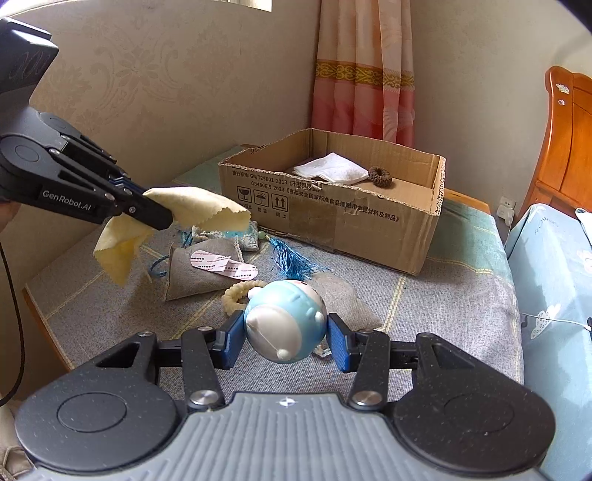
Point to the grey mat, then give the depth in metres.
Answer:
(444, 307), 0.235 metres

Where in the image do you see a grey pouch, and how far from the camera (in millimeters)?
[199, 273], 250 millimeters

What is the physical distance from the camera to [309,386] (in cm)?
18.3

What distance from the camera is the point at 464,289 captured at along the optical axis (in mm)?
247

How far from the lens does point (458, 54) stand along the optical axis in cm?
74.5

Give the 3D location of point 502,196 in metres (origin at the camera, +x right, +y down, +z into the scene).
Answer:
(0.994, -0.268, 0.967)

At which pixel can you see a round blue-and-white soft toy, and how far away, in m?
(283,320), 0.124 m

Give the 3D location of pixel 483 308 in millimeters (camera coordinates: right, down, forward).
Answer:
(200, 56, 226)

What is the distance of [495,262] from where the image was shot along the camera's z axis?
286mm

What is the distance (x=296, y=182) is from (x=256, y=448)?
256mm

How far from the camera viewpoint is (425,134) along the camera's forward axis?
102.9cm

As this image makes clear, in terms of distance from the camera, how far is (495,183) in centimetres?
95.8

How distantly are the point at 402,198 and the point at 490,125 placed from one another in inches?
37.71

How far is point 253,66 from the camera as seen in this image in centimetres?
54.5

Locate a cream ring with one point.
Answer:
(237,292)

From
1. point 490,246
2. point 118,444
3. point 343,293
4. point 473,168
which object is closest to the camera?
point 118,444

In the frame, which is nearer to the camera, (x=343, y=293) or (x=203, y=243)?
(x=343, y=293)

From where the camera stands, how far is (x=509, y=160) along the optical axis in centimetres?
86.6

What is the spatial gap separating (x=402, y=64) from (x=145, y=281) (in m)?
0.973

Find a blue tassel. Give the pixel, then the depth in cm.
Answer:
(292, 263), 26.9 cm

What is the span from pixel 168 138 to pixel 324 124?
0.579 m

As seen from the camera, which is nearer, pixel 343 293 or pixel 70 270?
pixel 343 293
